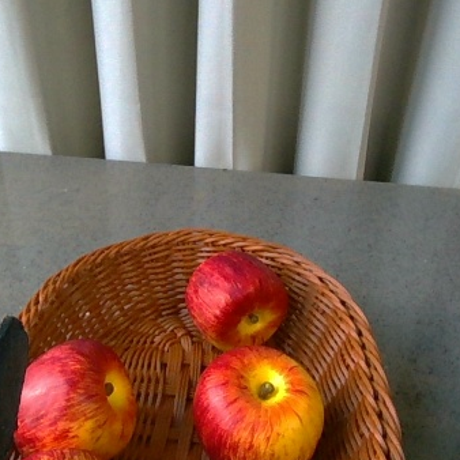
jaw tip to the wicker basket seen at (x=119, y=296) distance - 34 cm
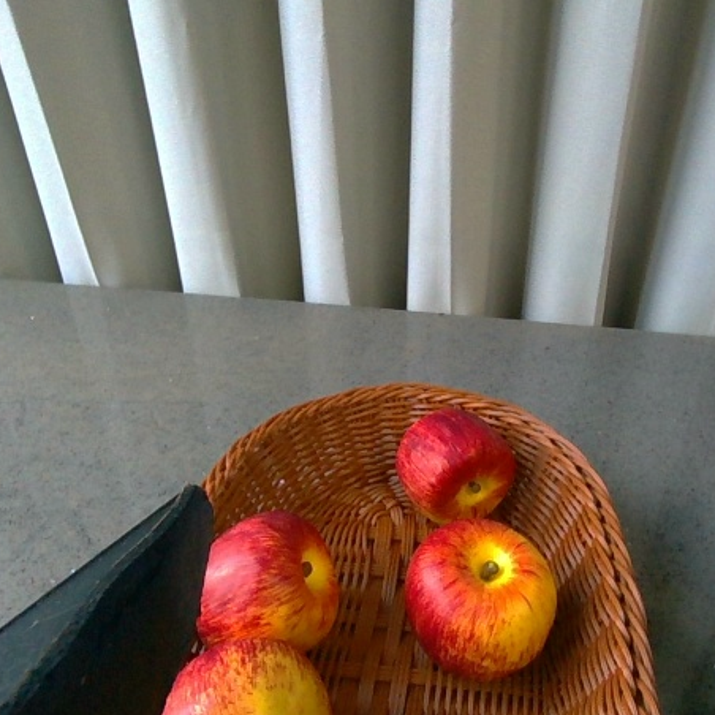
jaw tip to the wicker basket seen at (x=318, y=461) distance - 34 cm
